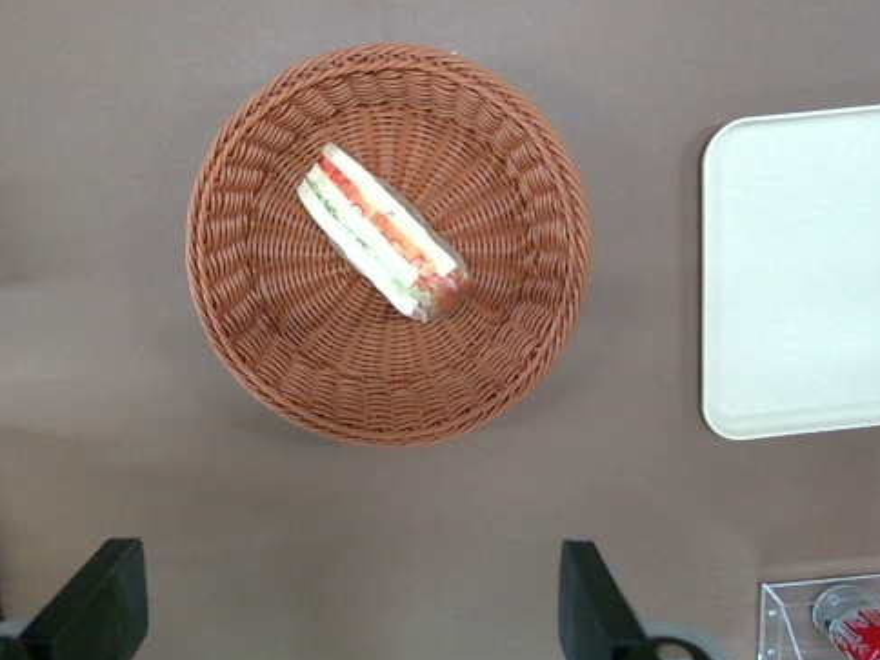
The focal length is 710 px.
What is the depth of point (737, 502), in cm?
62.3
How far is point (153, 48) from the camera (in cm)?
52.7
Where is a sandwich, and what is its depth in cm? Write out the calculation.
Pixel: (380, 230)
Edges: (348, 261), (405, 204)
Span in pixels = sqrt((405 - 348)^2 + (261 - 204)^2) = 81 px
Actual span ≈ 5.3 cm
Depth = focal length * actual span / span in pixels = 710 * 5.3 / 81 = 46.5 cm
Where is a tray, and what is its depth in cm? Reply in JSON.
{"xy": [844, 260], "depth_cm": 57.3}
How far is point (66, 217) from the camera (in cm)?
55.6
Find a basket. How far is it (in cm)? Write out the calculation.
Pixel: (250, 344)
Edges: (186, 244), (590, 244)
Span in pixels = 590 - 186 = 404 px
Actual span ≈ 29.1 cm
Depth = focal length * actual span / span in pixels = 710 * 29.1 / 404 = 51.1 cm
